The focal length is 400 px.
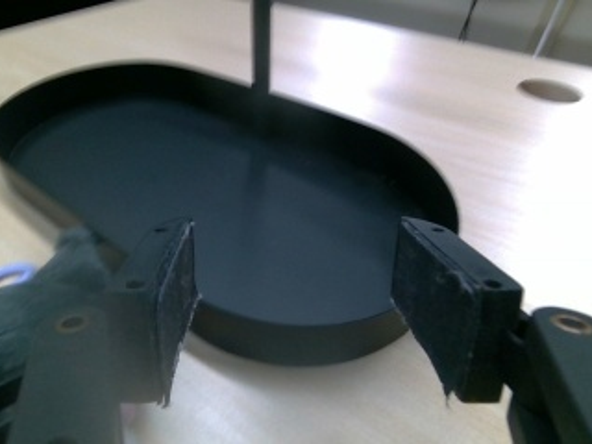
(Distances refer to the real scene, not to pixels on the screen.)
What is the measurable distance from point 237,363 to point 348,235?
9.0 cm

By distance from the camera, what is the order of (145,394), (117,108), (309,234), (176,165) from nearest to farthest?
(145,394)
(309,234)
(176,165)
(117,108)

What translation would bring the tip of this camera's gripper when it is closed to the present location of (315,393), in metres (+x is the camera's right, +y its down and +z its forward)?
(0.008, 0.058, 0.040)

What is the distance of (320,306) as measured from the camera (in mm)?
181

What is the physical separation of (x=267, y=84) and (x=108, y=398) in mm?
234

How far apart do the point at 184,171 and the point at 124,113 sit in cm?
9.7

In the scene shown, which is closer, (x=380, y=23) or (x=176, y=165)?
(x=176, y=165)

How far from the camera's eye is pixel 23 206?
8.63 inches

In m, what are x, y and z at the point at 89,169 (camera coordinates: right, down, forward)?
(-0.133, -0.034, 0.248)

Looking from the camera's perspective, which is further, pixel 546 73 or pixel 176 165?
pixel 546 73

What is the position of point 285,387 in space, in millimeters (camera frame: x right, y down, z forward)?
(-4, 63, 154)

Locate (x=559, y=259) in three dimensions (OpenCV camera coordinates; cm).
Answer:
(13.4, 1.9, 21.7)

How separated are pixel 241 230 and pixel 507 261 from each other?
5.40 inches

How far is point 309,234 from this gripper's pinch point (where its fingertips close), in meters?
0.102

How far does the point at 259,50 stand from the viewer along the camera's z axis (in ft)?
0.803

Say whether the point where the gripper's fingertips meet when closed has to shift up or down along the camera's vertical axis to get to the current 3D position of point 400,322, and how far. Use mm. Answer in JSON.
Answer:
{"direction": "down", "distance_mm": 33}

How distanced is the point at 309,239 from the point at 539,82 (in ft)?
1.023

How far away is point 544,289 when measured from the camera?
0.201 metres

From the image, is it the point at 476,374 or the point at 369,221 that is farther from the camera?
the point at 369,221

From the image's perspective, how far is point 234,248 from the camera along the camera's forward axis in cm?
20.3

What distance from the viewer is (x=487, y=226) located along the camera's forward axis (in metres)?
0.233

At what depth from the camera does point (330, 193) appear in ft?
0.786

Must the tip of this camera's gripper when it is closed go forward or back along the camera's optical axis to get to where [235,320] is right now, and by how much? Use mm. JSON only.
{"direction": "forward", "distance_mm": 33}

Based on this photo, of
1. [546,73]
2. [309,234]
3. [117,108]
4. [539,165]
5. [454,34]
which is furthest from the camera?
[454,34]

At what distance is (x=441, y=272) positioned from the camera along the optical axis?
0.081m

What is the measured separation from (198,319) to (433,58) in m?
0.390

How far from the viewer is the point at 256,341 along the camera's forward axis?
15.1 cm
